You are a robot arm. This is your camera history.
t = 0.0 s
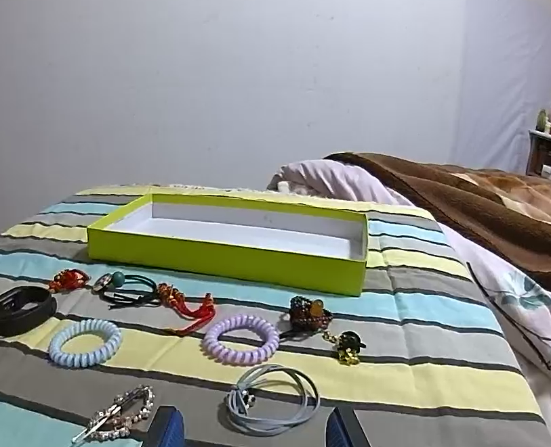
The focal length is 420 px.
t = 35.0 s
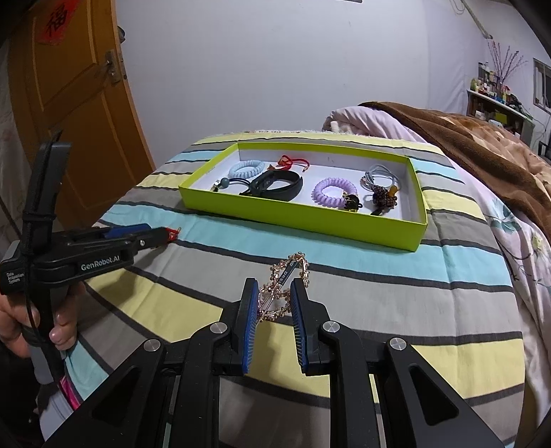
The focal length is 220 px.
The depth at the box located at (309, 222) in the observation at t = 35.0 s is 8.0 inches.
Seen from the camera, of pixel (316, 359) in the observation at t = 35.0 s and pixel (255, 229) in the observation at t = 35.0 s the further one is pixel (255, 229) in the observation at t = 35.0 s.
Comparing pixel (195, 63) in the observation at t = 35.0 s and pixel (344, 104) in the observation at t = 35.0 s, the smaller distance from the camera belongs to pixel (195, 63) in the observation at t = 35.0 s.
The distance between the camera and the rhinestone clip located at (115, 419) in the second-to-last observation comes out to 7.8 inches.
